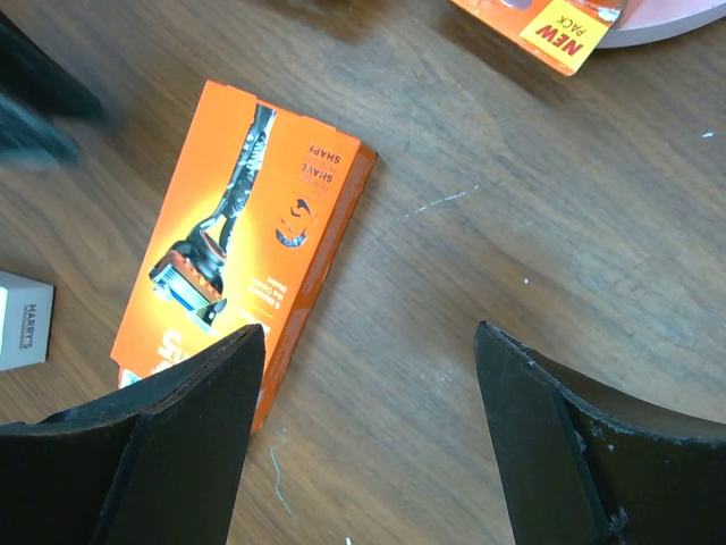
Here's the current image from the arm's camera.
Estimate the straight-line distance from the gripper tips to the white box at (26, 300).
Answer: 27.8 centimetres
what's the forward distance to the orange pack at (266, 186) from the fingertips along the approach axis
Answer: 10.4 centimetres
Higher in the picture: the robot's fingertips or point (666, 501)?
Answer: the robot's fingertips
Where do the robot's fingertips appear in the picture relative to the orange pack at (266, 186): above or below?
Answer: below
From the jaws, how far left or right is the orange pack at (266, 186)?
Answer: left by 5.4 centimetres
